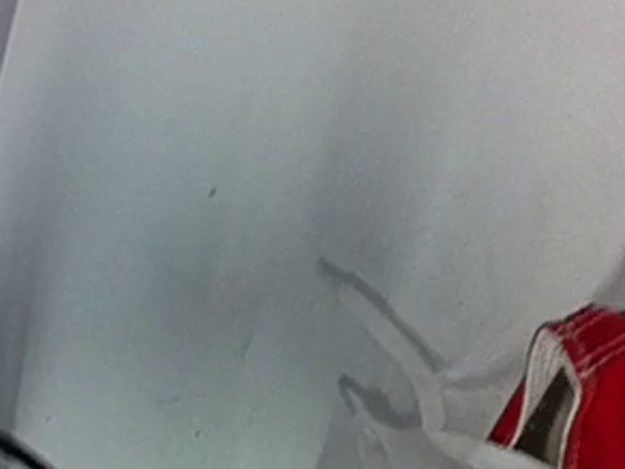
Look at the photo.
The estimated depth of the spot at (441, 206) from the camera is 30 centimeters.
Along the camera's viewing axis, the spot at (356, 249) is 33 centimeters out.
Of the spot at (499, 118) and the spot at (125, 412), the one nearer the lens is the spot at (499, 118).
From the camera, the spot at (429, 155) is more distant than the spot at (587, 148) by 5 centimeters.
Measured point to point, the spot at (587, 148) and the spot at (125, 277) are 29 centimeters apart.
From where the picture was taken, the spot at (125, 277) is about 45 centimeters away.
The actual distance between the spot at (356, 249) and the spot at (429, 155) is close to 5 centimeters.
